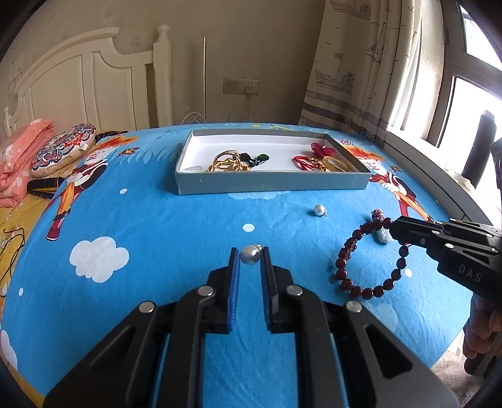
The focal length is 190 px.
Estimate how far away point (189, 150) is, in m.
0.310
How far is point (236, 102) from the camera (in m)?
0.893
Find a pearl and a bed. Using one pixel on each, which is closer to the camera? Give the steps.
Pearl: at (250, 255), depth: about 11.7 cm
Bed: at (157, 220), depth: about 20.7 cm
Comparison: 11.7 < 20.7
Closer: pearl
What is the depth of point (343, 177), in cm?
25.9
